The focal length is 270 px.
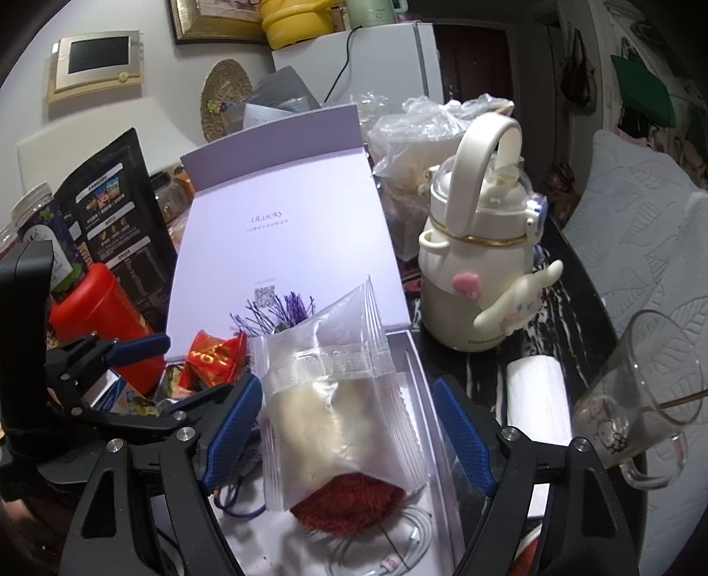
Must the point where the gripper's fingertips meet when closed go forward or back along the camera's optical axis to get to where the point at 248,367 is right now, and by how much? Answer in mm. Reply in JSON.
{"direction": "forward", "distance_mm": 52}

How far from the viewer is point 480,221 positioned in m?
0.148

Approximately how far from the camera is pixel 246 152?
10.54 inches

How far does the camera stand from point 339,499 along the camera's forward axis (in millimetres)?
92

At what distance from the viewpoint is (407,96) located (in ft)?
2.020

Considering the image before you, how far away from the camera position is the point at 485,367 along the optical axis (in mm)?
217

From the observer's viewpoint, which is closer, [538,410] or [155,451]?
[155,451]

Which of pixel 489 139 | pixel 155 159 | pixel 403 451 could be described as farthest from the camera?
pixel 155 159

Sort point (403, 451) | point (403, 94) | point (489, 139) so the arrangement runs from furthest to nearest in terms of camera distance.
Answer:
1. point (403, 94)
2. point (489, 139)
3. point (403, 451)

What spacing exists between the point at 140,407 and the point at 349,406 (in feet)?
0.599

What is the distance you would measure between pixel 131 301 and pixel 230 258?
0.488ft

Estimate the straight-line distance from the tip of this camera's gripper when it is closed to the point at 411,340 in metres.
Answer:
0.073

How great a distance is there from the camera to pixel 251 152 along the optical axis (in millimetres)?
268

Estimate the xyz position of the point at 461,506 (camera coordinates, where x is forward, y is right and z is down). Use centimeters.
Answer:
(13.9, 7.9, 14.2)

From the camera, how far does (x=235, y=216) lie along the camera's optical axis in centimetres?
26.0

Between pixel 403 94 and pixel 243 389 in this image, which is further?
pixel 403 94

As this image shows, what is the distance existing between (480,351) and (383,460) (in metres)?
0.174

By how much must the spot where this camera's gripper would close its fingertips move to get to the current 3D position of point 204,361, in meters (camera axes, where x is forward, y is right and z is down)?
(0.036, -0.100, 0.004)

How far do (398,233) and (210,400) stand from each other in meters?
0.278

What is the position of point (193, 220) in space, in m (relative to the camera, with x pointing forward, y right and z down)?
(0.270, -0.180, -0.095)

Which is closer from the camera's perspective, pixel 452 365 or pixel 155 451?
pixel 155 451

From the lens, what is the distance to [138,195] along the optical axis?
0.228 metres

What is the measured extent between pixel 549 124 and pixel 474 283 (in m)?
2.995

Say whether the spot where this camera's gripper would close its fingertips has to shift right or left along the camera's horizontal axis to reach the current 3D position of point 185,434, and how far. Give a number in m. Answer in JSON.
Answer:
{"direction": "left", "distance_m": 0.055}

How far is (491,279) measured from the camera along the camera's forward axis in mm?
163

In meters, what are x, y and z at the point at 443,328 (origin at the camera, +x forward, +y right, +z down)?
(0.216, 0.079, 0.022)

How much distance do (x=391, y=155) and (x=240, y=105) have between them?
1.129 ft
